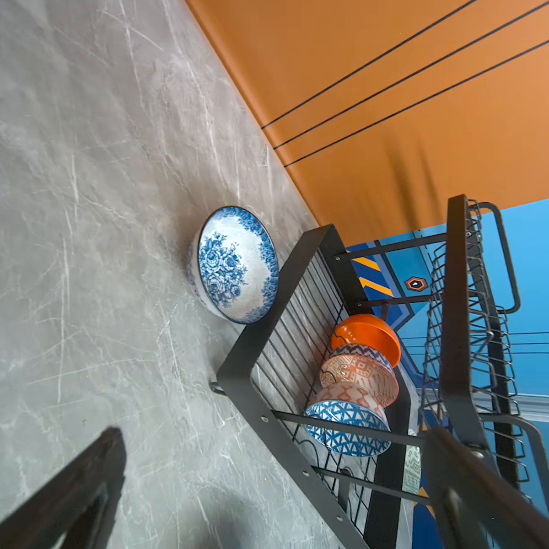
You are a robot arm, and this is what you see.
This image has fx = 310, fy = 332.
> Would turning the camera left swing it toward or away from the plain orange bowl seen at (368, 330)?
Away from
> If this photo were mirrored side-to-side, on which side of centre would the plain orange bowl seen at (368, 330) be: right or left?
Left
